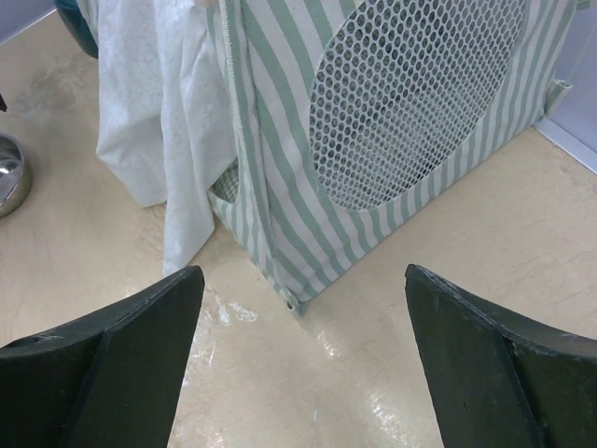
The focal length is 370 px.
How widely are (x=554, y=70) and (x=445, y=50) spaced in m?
0.177

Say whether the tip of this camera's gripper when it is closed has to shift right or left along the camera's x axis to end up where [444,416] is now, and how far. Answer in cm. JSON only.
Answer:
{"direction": "right", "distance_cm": 4.3}

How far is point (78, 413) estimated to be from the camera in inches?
2.74

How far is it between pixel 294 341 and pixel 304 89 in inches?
9.61

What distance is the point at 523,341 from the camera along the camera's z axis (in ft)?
0.243

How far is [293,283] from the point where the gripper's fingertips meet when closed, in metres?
0.170

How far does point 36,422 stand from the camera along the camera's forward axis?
0.062 meters

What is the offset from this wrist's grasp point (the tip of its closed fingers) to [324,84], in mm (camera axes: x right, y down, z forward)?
(12, -99, 55)

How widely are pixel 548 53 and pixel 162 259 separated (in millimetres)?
416

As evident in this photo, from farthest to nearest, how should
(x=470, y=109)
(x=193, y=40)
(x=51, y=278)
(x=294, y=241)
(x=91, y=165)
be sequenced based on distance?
1. (x=91, y=165)
2. (x=51, y=278)
3. (x=470, y=109)
4. (x=294, y=241)
5. (x=193, y=40)

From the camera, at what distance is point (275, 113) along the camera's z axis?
196 mm

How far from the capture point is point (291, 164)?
0.735 feet

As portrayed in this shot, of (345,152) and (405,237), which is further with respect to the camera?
(405,237)

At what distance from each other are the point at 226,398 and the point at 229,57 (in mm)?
303

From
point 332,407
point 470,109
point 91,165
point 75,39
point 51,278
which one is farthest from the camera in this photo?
point 75,39

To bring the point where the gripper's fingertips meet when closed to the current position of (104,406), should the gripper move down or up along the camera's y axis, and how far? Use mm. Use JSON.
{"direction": "down", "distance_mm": 20}

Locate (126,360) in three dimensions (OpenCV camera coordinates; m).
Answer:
(-0.043, 0.032, 0.088)

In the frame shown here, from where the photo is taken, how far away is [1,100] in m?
0.433

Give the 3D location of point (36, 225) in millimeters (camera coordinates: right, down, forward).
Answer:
(-321, -5, 433)

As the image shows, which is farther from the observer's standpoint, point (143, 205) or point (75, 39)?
point (75, 39)

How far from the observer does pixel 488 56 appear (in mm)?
271

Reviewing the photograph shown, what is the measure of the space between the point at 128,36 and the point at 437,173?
275 millimetres

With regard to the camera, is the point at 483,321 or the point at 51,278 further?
the point at 51,278

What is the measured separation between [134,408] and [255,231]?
0.186 metres

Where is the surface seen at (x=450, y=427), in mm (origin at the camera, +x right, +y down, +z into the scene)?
(41, 57, 104)

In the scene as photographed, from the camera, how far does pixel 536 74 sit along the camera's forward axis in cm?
32.7

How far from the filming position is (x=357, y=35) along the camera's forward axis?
7.96 inches
